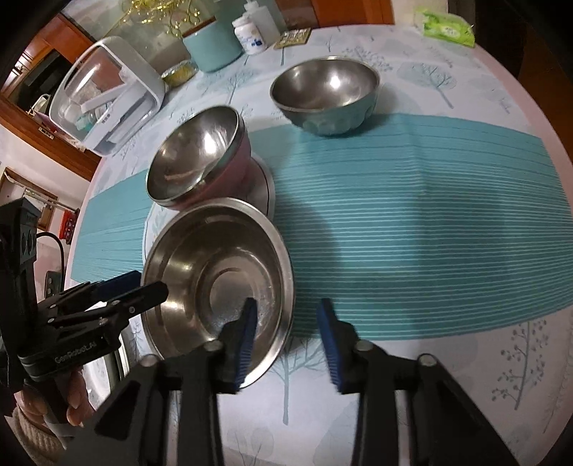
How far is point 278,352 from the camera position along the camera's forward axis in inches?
4.64

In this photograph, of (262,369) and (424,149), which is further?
(424,149)

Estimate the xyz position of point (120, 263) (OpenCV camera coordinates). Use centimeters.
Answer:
(-26.2, 2.6, 26.9)

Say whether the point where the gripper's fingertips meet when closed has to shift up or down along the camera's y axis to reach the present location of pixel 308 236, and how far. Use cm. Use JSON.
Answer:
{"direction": "up", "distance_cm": 4.5}

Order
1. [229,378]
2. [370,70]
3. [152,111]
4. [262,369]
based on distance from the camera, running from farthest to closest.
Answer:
1. [152,111]
2. [370,70]
3. [262,369]
4. [229,378]

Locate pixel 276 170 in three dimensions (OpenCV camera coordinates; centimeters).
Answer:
(-1.1, -7.9, 21.6)

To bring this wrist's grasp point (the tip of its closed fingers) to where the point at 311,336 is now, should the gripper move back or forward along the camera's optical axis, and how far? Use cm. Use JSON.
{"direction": "forward", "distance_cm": 3.2}

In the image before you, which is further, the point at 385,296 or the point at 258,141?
the point at 258,141

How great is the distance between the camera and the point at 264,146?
232 millimetres

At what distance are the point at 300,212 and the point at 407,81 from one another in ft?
0.81

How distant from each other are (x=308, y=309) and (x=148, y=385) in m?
0.13

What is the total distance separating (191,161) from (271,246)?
0.495ft

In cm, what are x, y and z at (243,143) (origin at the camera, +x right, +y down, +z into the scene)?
(-3.8, -8.9, 17.1)

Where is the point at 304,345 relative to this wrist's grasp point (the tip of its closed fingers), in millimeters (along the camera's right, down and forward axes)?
(12, 41, 31)

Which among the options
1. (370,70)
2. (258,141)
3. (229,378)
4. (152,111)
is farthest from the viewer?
(152,111)

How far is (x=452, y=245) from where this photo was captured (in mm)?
142

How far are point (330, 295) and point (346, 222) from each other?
0.06 meters

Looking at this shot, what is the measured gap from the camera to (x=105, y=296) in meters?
0.15

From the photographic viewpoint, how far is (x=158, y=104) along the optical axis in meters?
0.38

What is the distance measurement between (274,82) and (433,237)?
0.703 ft

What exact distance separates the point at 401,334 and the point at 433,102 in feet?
0.86

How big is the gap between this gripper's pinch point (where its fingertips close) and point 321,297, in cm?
4.6

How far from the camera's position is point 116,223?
0.999ft

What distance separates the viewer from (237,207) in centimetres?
15.4

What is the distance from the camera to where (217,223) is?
0.574 feet

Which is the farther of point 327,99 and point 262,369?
point 327,99

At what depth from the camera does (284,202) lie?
20.1 centimetres
